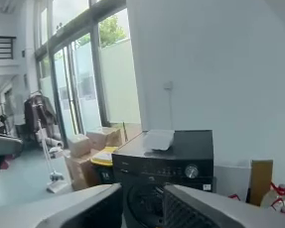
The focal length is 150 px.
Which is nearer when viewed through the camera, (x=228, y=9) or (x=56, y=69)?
(x=228, y=9)

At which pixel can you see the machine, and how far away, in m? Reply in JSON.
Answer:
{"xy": [167, 171], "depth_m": 0.764}

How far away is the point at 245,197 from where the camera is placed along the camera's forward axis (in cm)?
111.1

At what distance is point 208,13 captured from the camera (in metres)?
1.179

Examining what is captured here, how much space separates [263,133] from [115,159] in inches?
50.07

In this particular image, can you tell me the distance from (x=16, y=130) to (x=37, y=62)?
88.68 inches

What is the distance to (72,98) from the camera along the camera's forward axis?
10.030 feet

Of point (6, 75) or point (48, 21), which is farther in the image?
point (6, 75)

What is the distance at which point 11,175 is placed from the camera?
7.315ft

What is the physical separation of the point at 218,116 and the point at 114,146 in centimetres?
141.5

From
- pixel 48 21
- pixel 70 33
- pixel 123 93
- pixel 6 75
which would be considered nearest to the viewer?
pixel 123 93

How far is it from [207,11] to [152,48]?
0.675 metres

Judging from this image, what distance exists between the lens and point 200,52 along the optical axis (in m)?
1.310

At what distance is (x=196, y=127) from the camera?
146.7 centimetres

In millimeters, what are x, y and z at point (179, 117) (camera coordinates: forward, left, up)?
(1543, -383, -38)

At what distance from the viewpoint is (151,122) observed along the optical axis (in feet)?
5.696

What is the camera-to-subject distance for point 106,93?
2506mm

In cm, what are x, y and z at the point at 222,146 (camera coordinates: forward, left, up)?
(135.8, -77.4, -31.8)
